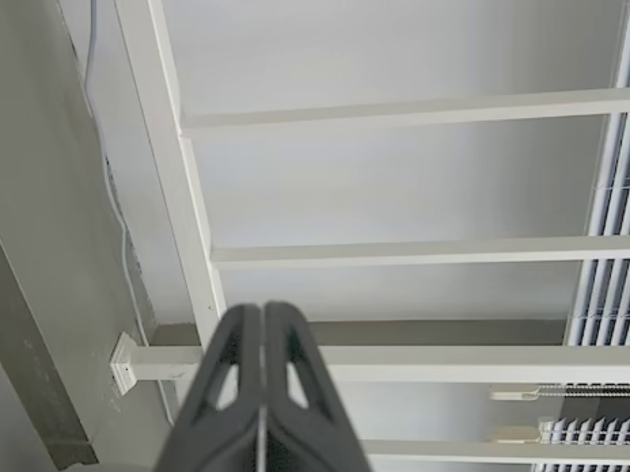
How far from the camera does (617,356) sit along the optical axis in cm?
91.6

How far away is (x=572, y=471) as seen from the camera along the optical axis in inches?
43.68

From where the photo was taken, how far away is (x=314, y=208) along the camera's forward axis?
108.3cm

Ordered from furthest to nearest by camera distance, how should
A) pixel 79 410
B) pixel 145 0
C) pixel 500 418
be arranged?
pixel 500 418, pixel 79 410, pixel 145 0

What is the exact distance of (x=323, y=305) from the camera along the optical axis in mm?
1189

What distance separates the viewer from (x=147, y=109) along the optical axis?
71.4 cm

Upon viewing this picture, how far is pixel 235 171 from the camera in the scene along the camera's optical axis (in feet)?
3.449

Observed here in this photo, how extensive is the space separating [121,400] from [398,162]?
21.84 inches

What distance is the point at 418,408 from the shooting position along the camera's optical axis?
120.8 cm

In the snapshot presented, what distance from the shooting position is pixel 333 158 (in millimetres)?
1029

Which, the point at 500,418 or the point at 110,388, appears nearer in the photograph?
the point at 110,388

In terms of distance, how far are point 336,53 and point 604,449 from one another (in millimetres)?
710

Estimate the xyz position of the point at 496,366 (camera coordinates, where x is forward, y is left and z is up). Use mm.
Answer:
(922, -244, -178)

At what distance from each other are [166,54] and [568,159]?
60.6cm

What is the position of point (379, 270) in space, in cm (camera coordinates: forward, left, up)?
(113.8, -10.7, -5.9)

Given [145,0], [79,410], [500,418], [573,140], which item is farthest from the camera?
[500,418]

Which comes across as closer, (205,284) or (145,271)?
(205,284)

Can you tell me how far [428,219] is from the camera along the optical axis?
42.50 inches

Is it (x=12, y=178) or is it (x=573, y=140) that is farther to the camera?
(x=573, y=140)

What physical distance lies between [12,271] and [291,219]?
0.499 meters

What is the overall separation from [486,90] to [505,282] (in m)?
0.332

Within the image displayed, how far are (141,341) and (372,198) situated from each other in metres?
0.441

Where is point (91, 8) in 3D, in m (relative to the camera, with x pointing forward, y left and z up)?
(0.866, 0.293, 0.300)
